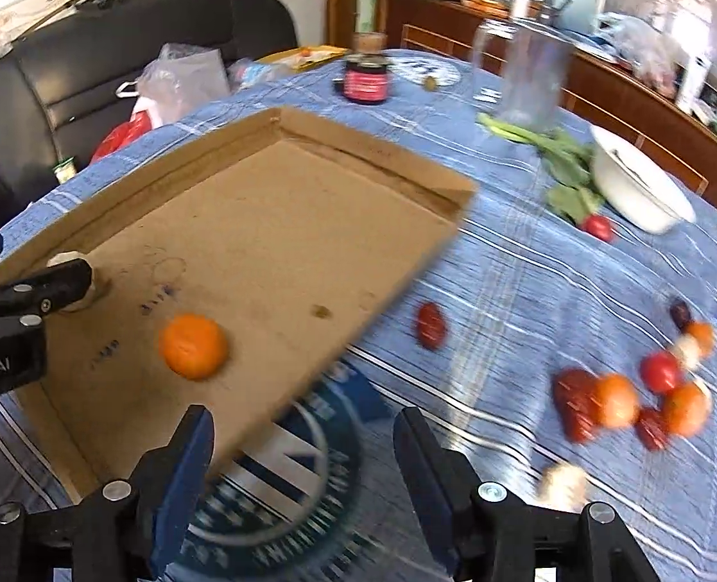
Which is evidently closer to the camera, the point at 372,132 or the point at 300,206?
the point at 300,206

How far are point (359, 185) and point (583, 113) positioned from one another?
823 mm

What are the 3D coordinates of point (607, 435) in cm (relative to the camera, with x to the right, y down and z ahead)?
(15.8, 8.5, 19.7)

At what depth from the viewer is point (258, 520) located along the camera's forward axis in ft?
0.49

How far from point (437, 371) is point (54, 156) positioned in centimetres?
106.8

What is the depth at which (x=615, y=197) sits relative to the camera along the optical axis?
0.34 m

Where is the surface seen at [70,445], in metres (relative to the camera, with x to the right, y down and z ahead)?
(-0.142, 0.077, 0.147)

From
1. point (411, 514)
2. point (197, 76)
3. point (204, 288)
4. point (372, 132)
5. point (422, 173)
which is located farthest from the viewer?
point (197, 76)

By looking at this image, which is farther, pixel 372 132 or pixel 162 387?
pixel 372 132

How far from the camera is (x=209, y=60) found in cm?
73.6

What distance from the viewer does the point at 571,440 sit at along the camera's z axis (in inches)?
7.62

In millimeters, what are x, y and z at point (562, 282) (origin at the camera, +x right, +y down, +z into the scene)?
(158, -8, 275)

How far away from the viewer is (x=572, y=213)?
33.2 cm

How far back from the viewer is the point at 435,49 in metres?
1.02

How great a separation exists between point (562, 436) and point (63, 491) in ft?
0.89

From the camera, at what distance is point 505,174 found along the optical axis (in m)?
0.36

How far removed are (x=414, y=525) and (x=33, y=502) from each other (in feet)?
0.63

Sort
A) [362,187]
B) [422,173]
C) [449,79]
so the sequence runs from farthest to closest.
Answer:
[449,79] > [362,187] > [422,173]

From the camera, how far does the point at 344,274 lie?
9.90 inches

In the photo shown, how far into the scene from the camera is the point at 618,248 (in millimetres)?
316

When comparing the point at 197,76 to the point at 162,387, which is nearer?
the point at 162,387

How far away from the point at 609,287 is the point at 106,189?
40.3 cm

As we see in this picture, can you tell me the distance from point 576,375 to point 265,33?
4.403 ft
